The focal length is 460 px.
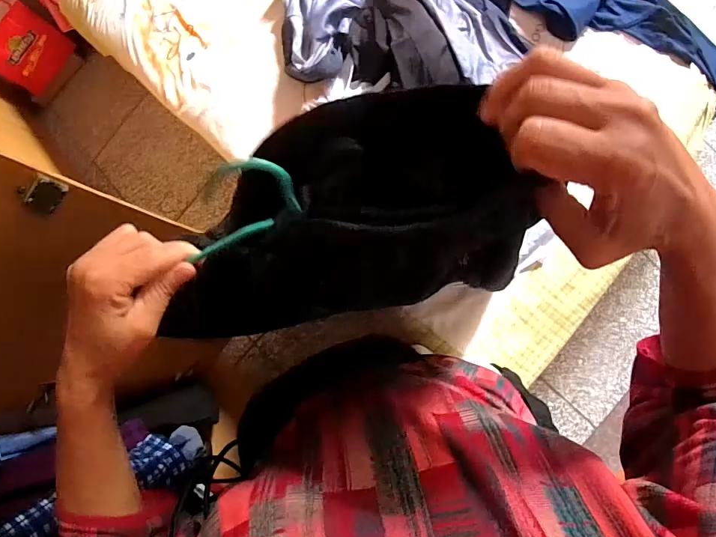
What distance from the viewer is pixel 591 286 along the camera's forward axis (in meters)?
0.823

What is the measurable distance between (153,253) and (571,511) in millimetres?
311

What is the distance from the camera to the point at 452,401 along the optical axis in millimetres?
347

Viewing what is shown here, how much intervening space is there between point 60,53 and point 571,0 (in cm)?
179.7

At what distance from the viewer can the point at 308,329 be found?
148.7 centimetres

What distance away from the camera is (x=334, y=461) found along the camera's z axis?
0.310 metres

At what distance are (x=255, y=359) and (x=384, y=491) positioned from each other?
1.246m

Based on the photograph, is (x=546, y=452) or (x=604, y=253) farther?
(x=546, y=452)

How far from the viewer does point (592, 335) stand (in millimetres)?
1301

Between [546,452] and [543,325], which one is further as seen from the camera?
[543,325]

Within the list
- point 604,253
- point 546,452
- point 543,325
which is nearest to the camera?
point 604,253

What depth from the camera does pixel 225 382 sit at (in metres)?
1.486

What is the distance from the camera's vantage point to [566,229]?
20.7 centimetres

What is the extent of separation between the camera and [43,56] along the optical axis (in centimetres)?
134.9

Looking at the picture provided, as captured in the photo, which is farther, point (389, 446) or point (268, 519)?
point (389, 446)

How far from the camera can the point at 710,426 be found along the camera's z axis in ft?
0.740

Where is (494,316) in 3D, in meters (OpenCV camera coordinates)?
(0.255, 0.091, 0.830)

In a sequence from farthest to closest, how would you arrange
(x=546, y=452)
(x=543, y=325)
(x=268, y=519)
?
(x=543, y=325) > (x=546, y=452) > (x=268, y=519)

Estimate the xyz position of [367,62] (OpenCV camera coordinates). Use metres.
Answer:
(0.022, -0.426, 0.881)

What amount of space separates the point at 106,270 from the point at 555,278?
0.775 metres

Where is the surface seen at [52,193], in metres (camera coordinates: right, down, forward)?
(-0.320, -0.076, 0.399)

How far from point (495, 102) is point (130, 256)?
233 mm

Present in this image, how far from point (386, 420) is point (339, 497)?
3.42 inches
